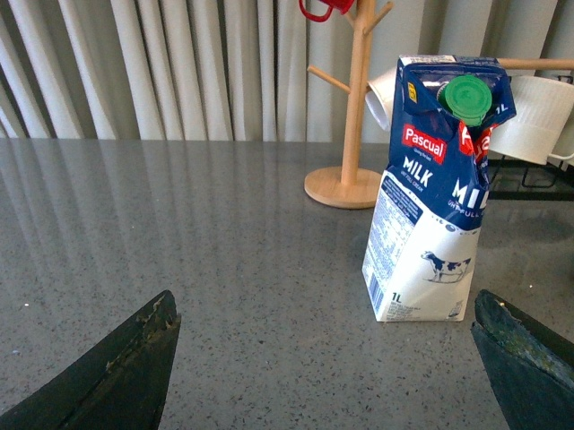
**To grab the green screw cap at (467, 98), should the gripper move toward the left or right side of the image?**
Right

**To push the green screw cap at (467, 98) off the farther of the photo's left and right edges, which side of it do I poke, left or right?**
Right

